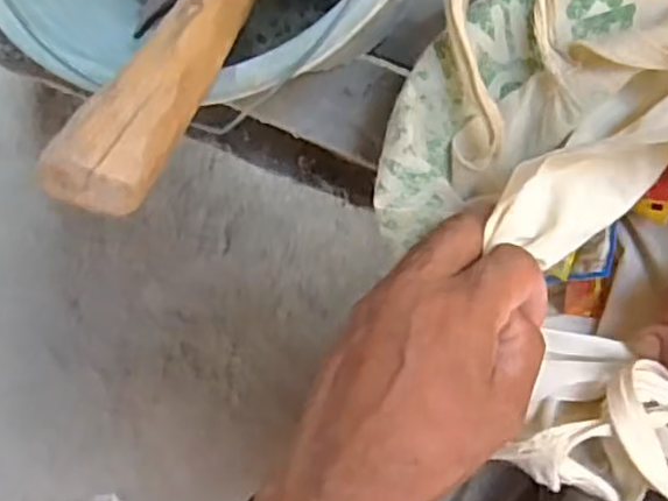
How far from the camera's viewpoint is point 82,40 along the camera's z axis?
410 millimetres

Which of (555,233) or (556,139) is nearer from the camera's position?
(555,233)

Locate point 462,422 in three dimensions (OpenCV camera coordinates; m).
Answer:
(0.051, 0.065, 0.304)

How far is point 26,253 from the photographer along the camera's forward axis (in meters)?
1.55

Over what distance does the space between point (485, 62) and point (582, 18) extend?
0.06m

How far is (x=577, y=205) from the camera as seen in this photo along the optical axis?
358 millimetres

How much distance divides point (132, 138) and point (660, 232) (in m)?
0.27

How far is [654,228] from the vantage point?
40.5 cm

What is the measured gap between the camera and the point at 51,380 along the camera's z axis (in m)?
1.55

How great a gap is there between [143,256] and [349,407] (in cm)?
122.8

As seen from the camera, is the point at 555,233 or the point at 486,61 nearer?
the point at 555,233

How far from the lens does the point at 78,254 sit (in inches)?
59.88

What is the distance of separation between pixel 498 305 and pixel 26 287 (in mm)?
1379

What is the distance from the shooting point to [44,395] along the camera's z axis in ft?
5.10

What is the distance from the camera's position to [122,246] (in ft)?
4.93

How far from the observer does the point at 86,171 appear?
0.29m

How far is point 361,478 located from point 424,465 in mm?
23

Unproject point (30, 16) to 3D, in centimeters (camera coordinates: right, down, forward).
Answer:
(-14.7, -11.8, 40.8)

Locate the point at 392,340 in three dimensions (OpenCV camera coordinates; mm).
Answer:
(25, 34, 311)

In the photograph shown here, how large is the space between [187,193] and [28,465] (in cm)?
55.1
